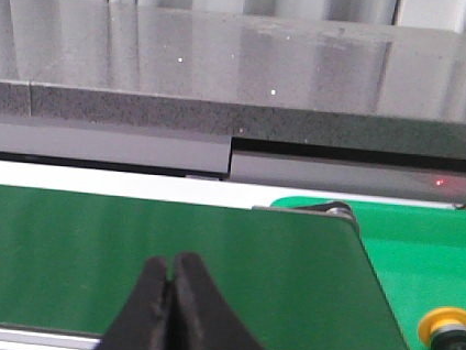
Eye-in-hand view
tcp to the green tray near (434, 258) along the approach axis, how far 30.0 centimetres
Would lining up on the green tray near (434, 258) mean heading right? yes
